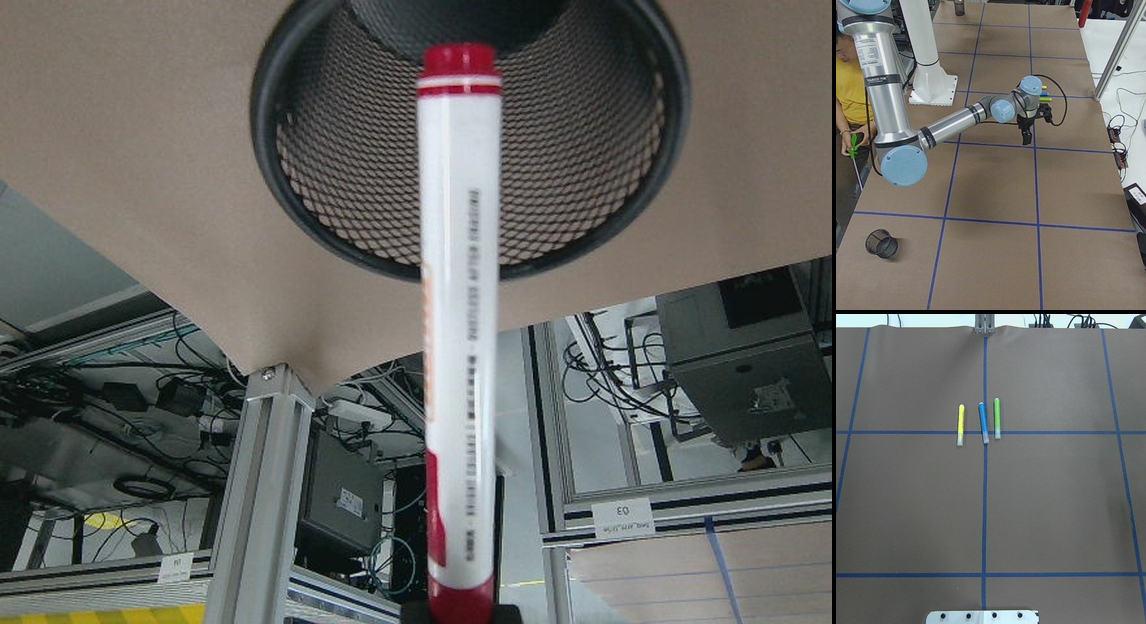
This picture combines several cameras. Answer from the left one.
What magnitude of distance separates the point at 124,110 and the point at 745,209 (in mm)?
278

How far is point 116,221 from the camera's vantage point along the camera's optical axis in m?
0.29

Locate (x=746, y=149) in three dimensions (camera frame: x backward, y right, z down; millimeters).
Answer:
(-257, 141, -70)

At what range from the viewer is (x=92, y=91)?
237 mm

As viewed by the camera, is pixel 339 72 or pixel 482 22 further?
pixel 482 22

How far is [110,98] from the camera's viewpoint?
23.9 cm

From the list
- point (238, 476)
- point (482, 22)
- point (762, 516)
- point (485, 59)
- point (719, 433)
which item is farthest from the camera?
point (719, 433)

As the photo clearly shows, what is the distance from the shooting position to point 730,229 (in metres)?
0.29

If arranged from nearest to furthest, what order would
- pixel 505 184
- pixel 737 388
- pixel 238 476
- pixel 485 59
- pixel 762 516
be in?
pixel 485 59
pixel 505 184
pixel 238 476
pixel 762 516
pixel 737 388

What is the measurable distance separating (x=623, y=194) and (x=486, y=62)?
0.07 m

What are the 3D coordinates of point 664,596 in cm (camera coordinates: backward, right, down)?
(-112.1, 46.3, 52.7)

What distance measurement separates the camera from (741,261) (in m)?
0.31

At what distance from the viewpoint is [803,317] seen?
132.5cm

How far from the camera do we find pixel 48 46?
0.728 feet

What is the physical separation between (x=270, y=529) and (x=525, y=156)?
0.844ft

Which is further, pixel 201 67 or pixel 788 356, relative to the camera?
pixel 788 356

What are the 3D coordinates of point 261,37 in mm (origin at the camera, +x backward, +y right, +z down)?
(-218, -56, -100)

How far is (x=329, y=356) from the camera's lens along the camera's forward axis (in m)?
0.38

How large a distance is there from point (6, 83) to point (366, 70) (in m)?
0.15

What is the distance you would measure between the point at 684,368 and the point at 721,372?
86 millimetres

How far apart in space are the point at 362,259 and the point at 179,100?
0.430 feet

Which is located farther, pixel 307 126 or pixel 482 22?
pixel 482 22

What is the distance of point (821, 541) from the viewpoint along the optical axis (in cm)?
82.0
